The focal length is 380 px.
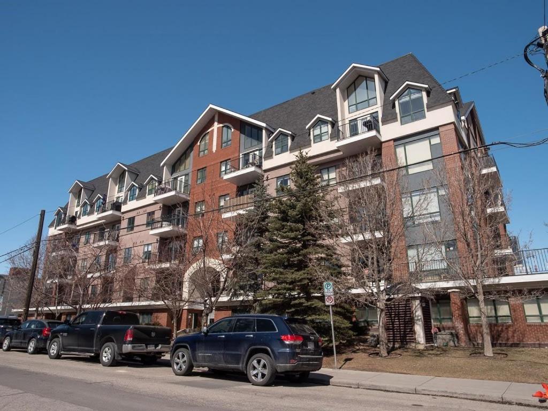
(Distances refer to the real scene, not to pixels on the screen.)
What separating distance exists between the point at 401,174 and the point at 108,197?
115 ft

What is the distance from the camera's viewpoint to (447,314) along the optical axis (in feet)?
69.8

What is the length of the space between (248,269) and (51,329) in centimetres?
1009

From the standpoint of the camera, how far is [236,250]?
2231 centimetres

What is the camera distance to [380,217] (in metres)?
17.7

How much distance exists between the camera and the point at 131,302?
3409 cm

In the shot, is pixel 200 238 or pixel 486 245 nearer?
pixel 486 245

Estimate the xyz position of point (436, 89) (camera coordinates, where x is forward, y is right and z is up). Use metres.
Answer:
(24.42, 10.34, 7.35)

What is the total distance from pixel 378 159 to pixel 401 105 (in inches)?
152

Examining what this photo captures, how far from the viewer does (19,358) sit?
50.2ft

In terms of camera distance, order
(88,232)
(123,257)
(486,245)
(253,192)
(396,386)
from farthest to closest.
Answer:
(88,232) → (123,257) → (253,192) → (486,245) → (396,386)

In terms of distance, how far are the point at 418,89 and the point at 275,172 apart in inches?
454

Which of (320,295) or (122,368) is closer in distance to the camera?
(122,368)

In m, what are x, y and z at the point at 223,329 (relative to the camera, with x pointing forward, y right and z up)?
(11.27, -1.48, -3.64)

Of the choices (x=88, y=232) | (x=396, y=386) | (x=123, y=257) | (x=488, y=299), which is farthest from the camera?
(x=88, y=232)

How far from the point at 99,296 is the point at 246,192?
15.1 m

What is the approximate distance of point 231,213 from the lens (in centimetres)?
2834

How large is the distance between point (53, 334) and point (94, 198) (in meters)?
34.2

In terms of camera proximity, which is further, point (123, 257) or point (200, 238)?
point (123, 257)

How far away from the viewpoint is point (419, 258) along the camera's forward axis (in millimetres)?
17312

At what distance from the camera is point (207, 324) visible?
2688cm

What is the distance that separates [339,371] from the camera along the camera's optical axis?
1338 centimetres

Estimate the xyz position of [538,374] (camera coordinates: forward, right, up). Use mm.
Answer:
(12148, 8335, -5345)
